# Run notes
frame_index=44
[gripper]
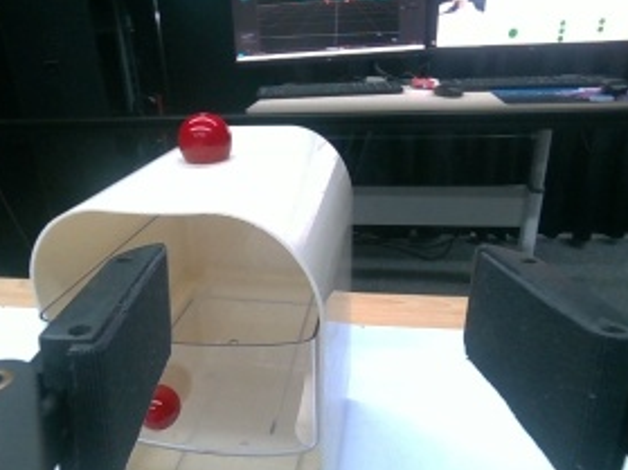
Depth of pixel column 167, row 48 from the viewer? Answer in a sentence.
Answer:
The range from the camera to pixel column 167, row 48 is 1.96 metres.
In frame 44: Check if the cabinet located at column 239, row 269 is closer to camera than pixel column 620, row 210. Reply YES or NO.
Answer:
YES
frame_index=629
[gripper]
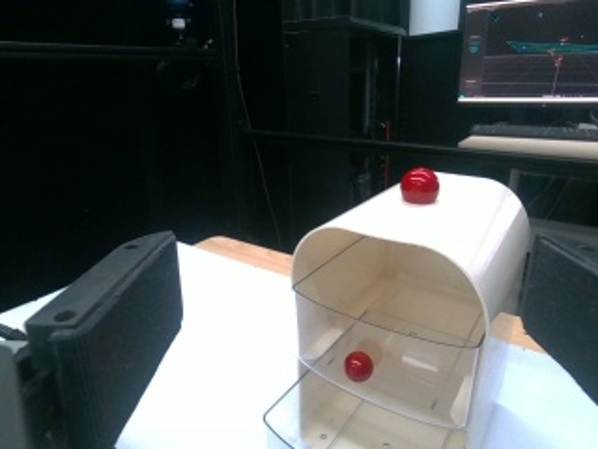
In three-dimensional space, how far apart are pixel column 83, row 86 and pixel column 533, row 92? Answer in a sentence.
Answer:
The estimated distance from pixel column 533, row 92 to pixel column 83, row 86 is 1.49 metres.
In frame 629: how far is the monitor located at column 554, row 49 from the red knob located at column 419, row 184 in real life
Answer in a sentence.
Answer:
The distance of the red knob located at column 419, row 184 from the monitor located at column 554, row 49 is about 1.46 metres.
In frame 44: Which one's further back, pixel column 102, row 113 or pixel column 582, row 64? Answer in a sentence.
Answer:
Between pixel column 102, row 113 and pixel column 582, row 64, the object deeper in the scene is pixel column 582, row 64.
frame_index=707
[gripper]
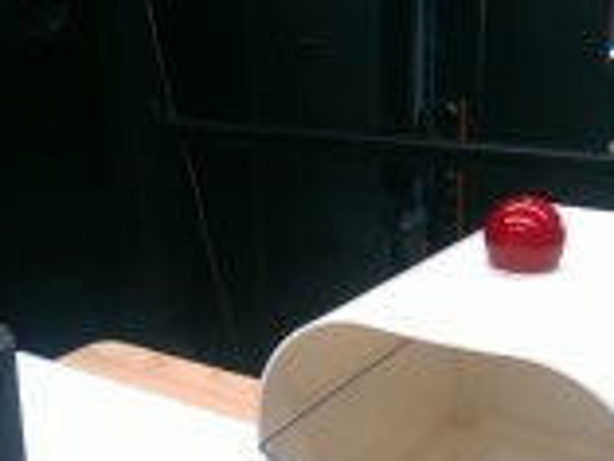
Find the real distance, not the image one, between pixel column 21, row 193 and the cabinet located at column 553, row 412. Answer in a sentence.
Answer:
Pixel column 21, row 193 and the cabinet located at column 553, row 412 sit about 1.31 metres from each other.
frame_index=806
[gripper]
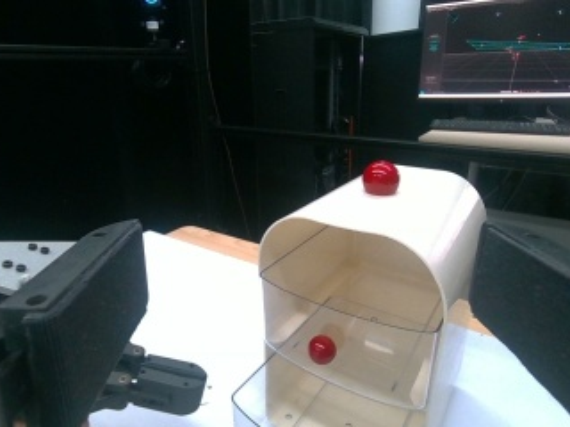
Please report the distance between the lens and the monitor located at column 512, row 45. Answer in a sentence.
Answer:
The range from the camera to the monitor located at column 512, row 45 is 1.39 metres.
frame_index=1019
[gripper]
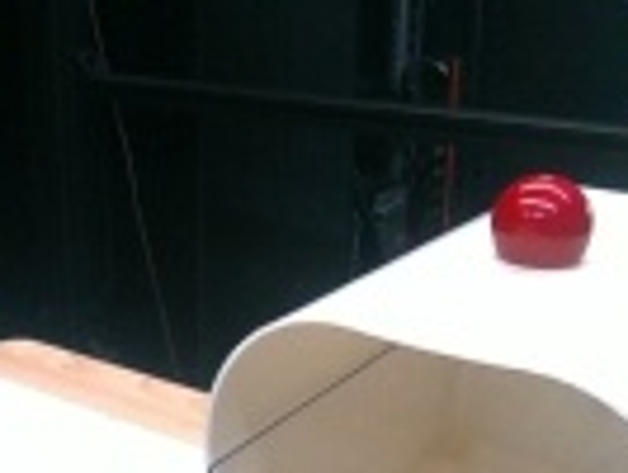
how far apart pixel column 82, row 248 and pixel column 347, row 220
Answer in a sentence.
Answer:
A string stretched from pixel column 82, row 248 to pixel column 347, row 220 would measure 0.44 metres.
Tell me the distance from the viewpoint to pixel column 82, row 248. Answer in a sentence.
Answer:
From where the picture was taken, pixel column 82, row 248 is about 1.67 metres away.
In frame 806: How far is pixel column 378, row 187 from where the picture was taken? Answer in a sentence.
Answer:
The distance between the lens and pixel column 378, row 187 is 0.27 metres.
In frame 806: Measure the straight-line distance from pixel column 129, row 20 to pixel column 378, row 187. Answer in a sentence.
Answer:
The vector from pixel column 129, row 20 to pixel column 378, row 187 has a length of 1.39 metres.
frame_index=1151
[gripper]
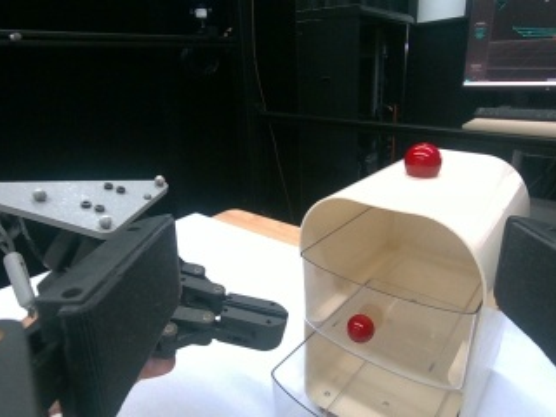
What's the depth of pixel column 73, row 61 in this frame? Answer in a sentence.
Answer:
The range from the camera to pixel column 73, row 61 is 1.15 metres.
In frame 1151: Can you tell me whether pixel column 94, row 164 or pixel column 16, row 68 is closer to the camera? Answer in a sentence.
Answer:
When pixel column 94, row 164 and pixel column 16, row 68 are compared by distance to the camera, the closer is pixel column 16, row 68.
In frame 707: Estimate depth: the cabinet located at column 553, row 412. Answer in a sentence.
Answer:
Seen from the camera, the cabinet located at column 553, row 412 lies at a depth of 0.39 metres.
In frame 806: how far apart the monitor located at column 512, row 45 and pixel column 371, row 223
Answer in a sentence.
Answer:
A straight line from the monitor located at column 512, row 45 to pixel column 371, row 223 would be 1.51 metres long.
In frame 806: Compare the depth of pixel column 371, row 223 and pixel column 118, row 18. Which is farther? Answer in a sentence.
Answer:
Of pixel column 371, row 223 and pixel column 118, row 18, the one farther from the camera is pixel column 118, row 18.
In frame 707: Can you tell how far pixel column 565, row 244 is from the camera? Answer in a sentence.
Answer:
The camera is separated from pixel column 565, row 244 by 0.30 metres.
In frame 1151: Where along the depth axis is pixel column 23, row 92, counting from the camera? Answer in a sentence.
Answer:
The distance between the lens and pixel column 23, row 92 is 1.07 metres.
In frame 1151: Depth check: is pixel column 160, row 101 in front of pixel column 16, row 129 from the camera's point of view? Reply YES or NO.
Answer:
NO
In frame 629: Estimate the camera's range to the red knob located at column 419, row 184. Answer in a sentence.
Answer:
In camera coordinates, the red knob located at column 419, row 184 has a depth of 0.27 metres.
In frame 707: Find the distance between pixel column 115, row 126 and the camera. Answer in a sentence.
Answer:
Pixel column 115, row 126 sits 1.62 metres from the camera.
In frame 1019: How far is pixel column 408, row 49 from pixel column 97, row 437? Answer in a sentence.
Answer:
Pixel column 408, row 49 and pixel column 97, row 437 sit about 1.59 metres from each other.
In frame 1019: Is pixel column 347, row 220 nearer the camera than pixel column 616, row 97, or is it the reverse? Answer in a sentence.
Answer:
Comparing pixel column 347, row 220 and pixel column 616, row 97, the smaller distance from the camera belongs to pixel column 347, row 220.
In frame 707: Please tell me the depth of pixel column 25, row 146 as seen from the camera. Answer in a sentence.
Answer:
By my estimate, pixel column 25, row 146 is 1.52 metres from the camera.
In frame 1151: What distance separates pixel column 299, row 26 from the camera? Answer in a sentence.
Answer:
In camera coordinates, pixel column 299, row 26 has a depth of 1.65 metres.
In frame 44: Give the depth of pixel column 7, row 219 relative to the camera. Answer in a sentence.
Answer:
The image puts pixel column 7, row 219 at a depth of 1.47 metres.
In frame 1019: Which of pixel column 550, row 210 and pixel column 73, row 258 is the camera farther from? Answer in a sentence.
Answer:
From the camera's viewpoint, the farther of pixel column 550, row 210 and pixel column 73, row 258 is pixel column 73, row 258.
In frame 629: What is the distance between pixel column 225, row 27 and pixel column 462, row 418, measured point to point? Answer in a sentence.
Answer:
The straight-line distance between pixel column 225, row 27 and pixel column 462, row 418 is 1.51 metres.
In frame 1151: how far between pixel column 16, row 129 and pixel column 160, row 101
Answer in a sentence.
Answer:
As the crow flies, pixel column 16, row 129 to pixel column 160, row 101 is 0.47 metres.
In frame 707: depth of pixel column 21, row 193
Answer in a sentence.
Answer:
Pixel column 21, row 193 sits 1.53 metres from the camera.
